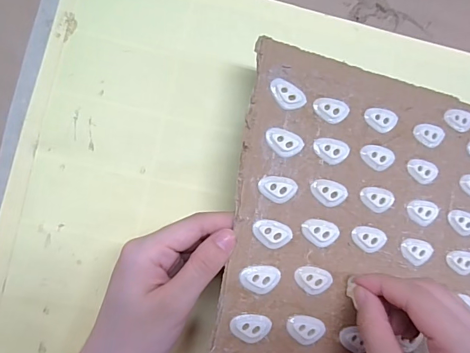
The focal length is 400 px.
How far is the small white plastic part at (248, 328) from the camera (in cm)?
24.7
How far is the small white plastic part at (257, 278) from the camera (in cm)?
25.1
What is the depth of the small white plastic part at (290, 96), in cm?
26.5
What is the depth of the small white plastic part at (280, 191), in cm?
25.7
